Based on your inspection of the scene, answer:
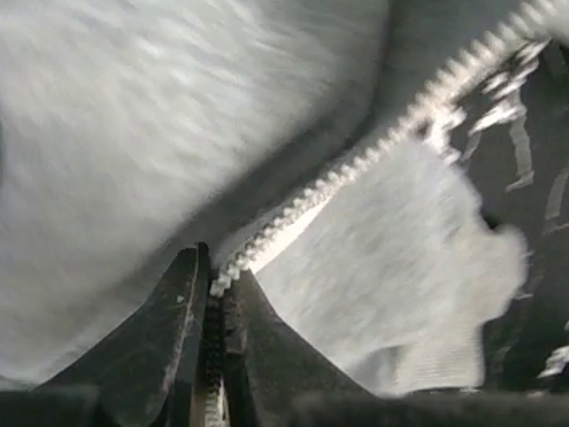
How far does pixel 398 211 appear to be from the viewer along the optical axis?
32.2 cm

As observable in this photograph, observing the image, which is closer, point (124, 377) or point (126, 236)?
point (124, 377)

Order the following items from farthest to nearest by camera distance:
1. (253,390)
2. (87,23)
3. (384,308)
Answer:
(384,308), (87,23), (253,390)

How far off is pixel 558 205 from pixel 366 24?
0.271 meters

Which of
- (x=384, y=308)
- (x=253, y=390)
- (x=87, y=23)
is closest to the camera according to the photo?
(x=253, y=390)

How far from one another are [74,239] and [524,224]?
29.0 centimetres

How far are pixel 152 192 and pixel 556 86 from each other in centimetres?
26.8

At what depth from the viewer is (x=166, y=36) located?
0.434 feet

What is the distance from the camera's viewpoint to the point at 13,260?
5.84 inches

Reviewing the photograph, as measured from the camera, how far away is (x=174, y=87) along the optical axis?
5.27 inches

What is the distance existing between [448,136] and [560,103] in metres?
0.065

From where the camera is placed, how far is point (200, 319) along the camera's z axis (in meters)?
0.108

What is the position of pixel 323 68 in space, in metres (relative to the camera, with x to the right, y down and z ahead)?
(0.008, -0.031, 0.147)

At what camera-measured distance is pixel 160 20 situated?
13.1 cm

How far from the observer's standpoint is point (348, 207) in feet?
1.024

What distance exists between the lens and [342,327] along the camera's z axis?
1.098 ft

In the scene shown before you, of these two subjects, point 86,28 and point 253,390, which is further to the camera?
point 86,28

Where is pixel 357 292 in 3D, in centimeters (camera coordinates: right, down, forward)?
(3.3, 3.6, 33.0)

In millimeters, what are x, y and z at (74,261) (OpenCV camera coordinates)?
(-45, 10, 147)

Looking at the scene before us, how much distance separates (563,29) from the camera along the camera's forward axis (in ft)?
1.055

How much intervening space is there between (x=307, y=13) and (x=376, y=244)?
19.3cm

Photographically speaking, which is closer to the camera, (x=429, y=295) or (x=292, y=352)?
(x=292, y=352)
